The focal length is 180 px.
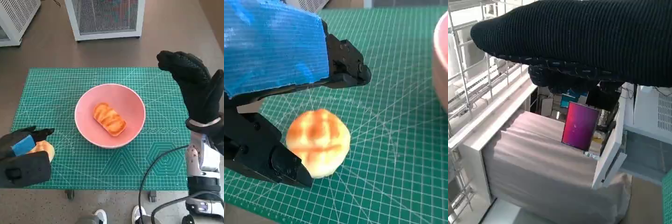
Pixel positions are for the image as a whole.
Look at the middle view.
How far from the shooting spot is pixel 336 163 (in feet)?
0.637

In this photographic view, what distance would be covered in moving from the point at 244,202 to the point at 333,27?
0.352 meters

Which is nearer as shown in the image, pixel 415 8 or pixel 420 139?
pixel 420 139

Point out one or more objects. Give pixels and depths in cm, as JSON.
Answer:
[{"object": "bun", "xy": [318, 141], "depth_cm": 19.3}]

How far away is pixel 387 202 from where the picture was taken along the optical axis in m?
0.191

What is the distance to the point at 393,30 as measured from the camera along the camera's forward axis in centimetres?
35.0

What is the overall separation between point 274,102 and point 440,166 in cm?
24.6

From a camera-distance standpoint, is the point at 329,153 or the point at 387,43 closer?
the point at 329,153

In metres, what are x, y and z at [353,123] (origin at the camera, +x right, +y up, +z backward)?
(0.024, -0.016, -0.250)

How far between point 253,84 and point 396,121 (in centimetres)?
21.2

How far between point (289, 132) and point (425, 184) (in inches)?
6.22

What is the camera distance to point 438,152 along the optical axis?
21.1cm

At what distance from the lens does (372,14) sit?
0.392 metres

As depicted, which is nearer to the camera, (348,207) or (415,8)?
(348,207)

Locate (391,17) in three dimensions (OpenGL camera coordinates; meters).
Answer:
(0.112, 0.190, -0.373)

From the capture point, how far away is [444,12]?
1.165 ft

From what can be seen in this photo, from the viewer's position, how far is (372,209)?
18.9 cm

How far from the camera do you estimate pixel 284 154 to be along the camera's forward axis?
9.5 cm
